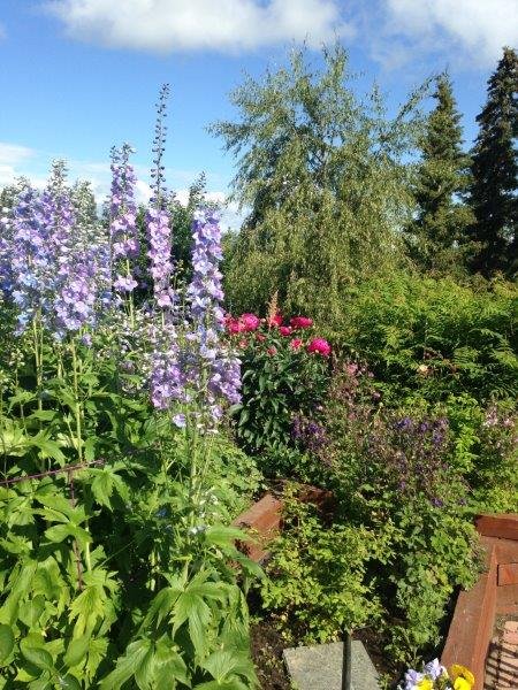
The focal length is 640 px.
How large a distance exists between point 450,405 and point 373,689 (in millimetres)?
2822

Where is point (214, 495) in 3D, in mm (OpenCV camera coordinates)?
(-167, 566, 2430)

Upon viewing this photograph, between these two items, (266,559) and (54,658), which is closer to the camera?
(54,658)

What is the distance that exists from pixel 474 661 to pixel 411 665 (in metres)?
0.30

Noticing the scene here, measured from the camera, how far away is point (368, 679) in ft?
9.69

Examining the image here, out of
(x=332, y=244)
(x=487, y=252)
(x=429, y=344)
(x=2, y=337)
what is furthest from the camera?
(x=487, y=252)

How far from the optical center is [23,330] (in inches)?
116

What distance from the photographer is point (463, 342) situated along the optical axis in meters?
6.09

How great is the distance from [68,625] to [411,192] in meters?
12.1

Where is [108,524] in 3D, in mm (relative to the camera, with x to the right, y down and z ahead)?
(-625, 750, 2684)

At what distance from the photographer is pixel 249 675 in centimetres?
208

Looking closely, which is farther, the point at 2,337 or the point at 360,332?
the point at 360,332

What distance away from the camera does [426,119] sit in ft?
38.8

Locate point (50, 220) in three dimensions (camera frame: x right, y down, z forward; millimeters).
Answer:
(-945, -565, 2916)

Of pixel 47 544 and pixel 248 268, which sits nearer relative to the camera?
pixel 47 544

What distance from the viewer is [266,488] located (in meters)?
4.16

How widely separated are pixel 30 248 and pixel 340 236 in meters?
8.58

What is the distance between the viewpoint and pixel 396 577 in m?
3.53

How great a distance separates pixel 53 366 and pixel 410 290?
612 cm

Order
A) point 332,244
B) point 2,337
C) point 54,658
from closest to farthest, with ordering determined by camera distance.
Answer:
point 54,658 < point 2,337 < point 332,244

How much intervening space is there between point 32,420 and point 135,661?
126 centimetres

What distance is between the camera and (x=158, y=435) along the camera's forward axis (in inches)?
99.1

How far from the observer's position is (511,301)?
633 cm
